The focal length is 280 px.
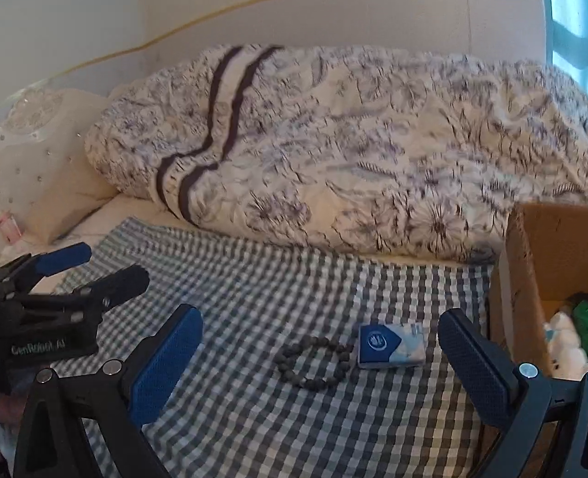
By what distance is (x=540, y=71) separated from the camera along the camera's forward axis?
35.8 centimetres

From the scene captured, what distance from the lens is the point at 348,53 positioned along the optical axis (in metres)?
0.64

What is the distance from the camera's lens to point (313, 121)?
625mm

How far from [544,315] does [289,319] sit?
1.105 feet

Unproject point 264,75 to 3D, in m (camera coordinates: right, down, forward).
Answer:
(-0.089, -0.446, 0.686)

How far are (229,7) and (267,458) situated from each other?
1.54m

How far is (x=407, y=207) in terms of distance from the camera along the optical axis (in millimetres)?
374

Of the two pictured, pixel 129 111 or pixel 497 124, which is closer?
pixel 497 124

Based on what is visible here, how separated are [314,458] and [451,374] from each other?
163 millimetres

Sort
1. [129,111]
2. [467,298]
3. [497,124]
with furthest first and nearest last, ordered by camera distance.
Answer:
[129,111] → [497,124] → [467,298]

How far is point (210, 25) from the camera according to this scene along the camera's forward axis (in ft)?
3.54

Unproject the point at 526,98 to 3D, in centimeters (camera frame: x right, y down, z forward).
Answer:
(44.9, -27.4, 36.6)

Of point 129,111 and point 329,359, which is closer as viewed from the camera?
point 329,359

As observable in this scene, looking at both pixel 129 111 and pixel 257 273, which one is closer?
pixel 257 273

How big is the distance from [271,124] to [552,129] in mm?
628

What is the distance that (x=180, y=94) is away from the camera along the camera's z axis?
0.78 metres

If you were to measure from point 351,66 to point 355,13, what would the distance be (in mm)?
485

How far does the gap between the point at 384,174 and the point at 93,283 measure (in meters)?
0.41

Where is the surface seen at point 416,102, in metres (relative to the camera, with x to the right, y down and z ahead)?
(0.250, -0.285, 0.504)

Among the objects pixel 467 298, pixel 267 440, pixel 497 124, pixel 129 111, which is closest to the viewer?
pixel 267 440

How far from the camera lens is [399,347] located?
27.5 cm

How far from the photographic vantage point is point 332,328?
0.34 m

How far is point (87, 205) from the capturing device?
0.78 meters
